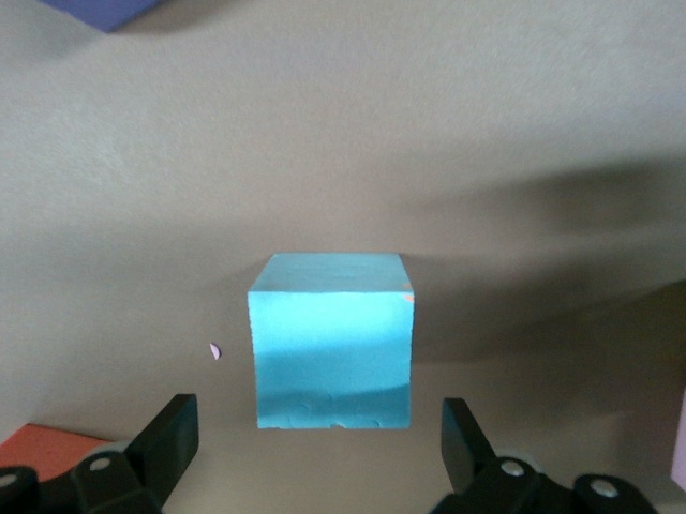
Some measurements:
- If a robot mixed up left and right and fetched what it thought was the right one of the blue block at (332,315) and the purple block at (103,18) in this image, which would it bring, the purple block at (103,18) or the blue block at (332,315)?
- the purple block
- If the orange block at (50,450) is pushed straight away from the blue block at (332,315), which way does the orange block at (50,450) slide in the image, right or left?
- left
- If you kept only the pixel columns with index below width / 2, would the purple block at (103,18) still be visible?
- yes
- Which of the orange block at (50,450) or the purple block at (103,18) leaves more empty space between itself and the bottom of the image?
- the purple block
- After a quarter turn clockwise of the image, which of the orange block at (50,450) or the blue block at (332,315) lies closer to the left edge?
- the orange block
